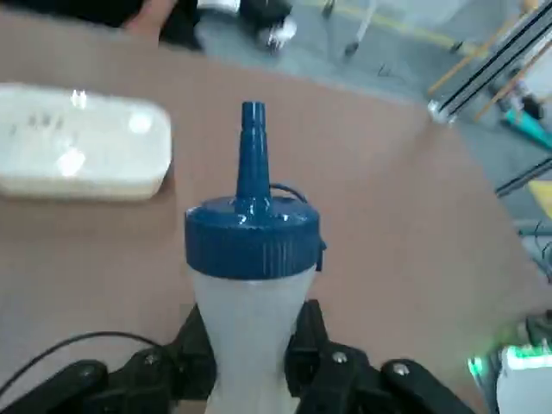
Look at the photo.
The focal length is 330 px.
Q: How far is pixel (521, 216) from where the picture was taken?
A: The camera is 85.3 inches from pixel (521, 216).
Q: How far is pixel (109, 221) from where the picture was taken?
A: The camera is 16.3 inches from pixel (109, 221).
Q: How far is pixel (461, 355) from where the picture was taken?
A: The camera is 19.9 inches from pixel (461, 355).
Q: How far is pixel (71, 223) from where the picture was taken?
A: The camera is 15.6 inches from pixel (71, 223).
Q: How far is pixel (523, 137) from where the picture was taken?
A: The camera is 107.4 inches from pixel (523, 137).
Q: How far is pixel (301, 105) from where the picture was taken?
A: The camera is 26.1 inches from pixel (301, 105).
